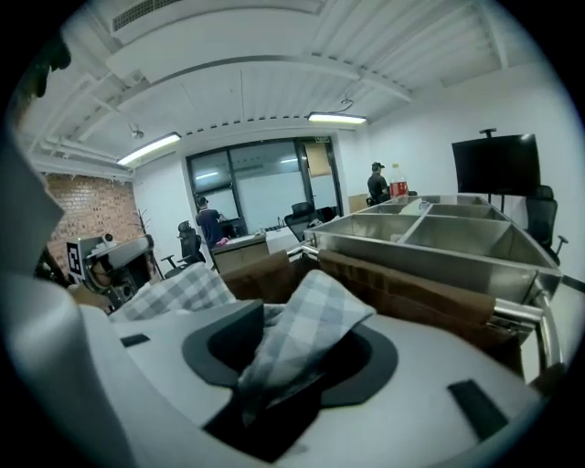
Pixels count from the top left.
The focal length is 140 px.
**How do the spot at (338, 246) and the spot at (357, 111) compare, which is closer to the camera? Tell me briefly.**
The spot at (338, 246) is in front.

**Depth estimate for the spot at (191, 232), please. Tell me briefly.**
About 1.97 m.

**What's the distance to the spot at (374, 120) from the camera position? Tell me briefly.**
2.45 m or so.

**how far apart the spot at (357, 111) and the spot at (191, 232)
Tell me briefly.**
approx 4.05 m

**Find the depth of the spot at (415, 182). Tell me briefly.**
Estimated at 2.14 m.

